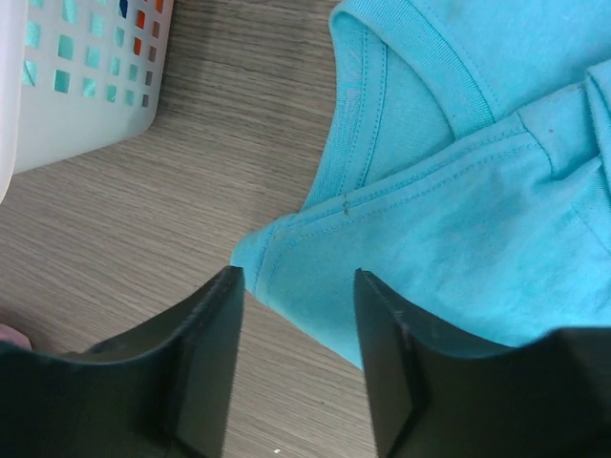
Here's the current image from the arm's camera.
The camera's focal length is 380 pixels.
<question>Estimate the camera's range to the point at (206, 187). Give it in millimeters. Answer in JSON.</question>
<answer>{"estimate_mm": 194}</answer>
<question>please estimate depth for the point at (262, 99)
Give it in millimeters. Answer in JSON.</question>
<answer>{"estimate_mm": 179}</answer>
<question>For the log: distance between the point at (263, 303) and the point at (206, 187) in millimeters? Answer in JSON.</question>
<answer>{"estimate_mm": 67}</answer>
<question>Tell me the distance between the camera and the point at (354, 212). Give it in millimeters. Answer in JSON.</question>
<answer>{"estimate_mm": 166}</answer>
